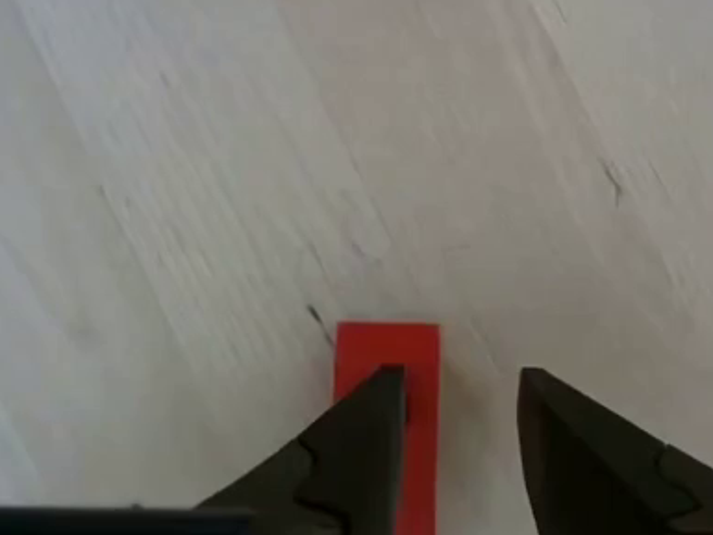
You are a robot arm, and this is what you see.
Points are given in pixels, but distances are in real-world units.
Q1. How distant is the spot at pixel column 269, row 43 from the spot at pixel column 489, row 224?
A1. 5.7 cm

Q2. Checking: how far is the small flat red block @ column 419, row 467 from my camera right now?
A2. 10.8 cm

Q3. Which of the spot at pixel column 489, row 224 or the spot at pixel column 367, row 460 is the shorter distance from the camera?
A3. the spot at pixel column 367, row 460

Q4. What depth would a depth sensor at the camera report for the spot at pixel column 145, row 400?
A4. 11.8 cm

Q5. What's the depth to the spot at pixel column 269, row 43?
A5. 12.3 cm

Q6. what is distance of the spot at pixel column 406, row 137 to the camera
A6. 11.9 cm

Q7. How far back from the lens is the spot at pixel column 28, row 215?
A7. 12.3 cm

